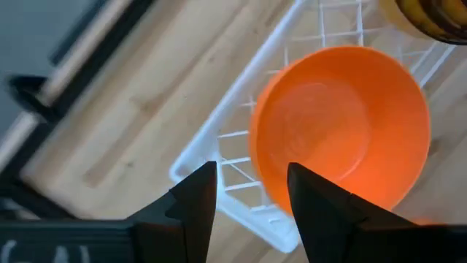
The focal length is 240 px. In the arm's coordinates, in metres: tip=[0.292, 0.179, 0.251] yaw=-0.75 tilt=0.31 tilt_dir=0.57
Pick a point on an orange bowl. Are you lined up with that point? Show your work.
Orange bowl: pixel (341, 117)
Going straight down, the gripper lands at: (229, 137)
Gap right in the picture ≈ 0.081 m
Gap up in the picture ≈ 0.028 m
Picture right, in the arm's axes = (cos(yaw), sin(yaw)) = (cos(-0.75), sin(-0.75)) = (0.732, -0.682)
Picture up, in the arm's axes = (-sin(yaw), cos(yaw)) = (0.682, 0.732)
Move = gap right · picture right + gap up · picture up = 0.081 · (0.732, -0.682) + 0.028 · (0.682, 0.732) = (0.078, -0.035) m
Target = tip + move = (0.292, 0.179) + (0.078, -0.035) = (0.370, 0.144) m
Distance to move = √(0.078² + (-0.035)²) = 0.085 m
Lined up (within 0.02 m)? 0.085 ≥ 0.02, so no
